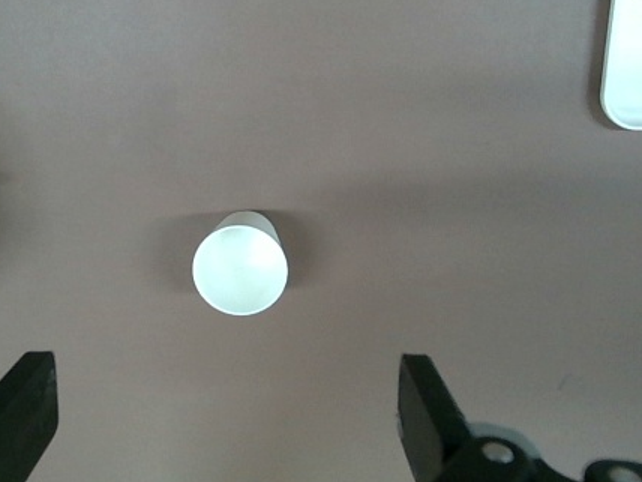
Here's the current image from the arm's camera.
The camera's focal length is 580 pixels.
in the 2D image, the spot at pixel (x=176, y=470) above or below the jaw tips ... below
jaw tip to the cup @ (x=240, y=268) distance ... 0.305 m
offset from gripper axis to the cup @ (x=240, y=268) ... left: 0.009 m; down: 0.046 m
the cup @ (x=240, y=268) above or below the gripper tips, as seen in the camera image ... above
